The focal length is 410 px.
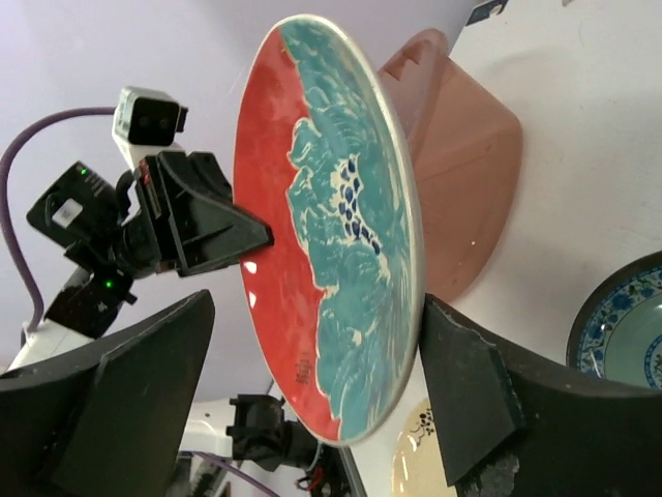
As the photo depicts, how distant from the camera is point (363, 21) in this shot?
0.733 meters

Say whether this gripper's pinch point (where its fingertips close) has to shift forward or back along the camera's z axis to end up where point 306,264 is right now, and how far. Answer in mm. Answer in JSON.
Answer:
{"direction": "forward", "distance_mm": 92}

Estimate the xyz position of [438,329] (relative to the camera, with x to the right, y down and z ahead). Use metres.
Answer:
(0.030, 0.021, 0.115)

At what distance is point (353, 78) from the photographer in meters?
0.152

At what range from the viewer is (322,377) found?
0.220 m

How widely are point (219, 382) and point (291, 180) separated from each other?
2.542 feet

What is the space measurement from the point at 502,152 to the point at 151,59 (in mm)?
579

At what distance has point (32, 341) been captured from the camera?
16.26 inches

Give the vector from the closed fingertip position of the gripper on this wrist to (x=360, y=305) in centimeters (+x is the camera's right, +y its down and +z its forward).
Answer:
(2.0, 0.8, 4.3)

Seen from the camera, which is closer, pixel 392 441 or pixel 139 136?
pixel 139 136

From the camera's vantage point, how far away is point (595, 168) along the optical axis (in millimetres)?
372

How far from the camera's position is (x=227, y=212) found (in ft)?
0.982

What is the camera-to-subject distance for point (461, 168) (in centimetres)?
47.0

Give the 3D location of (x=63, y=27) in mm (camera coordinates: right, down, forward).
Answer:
(-421, -357, 630)

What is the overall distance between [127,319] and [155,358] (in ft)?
2.655

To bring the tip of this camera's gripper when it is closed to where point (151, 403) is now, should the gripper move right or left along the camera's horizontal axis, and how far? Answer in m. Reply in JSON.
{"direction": "left", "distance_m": 0.035}

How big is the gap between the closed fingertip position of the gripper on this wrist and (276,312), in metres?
0.127

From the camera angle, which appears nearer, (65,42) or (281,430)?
(281,430)

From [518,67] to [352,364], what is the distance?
51.8 cm

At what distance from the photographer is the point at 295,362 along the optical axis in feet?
0.807

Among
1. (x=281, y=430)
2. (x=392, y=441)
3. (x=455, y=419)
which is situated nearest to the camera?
(x=455, y=419)

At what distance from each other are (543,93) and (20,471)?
556mm

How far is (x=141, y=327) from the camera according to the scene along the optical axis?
0.342 feet

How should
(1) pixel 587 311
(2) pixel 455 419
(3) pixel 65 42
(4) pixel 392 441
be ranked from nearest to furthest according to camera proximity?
(2) pixel 455 419 → (1) pixel 587 311 → (4) pixel 392 441 → (3) pixel 65 42

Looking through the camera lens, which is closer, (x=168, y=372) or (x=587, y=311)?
(x=168, y=372)

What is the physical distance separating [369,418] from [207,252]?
0.201 meters

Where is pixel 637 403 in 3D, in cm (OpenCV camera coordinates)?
(3.4, 1.7, 4.5)
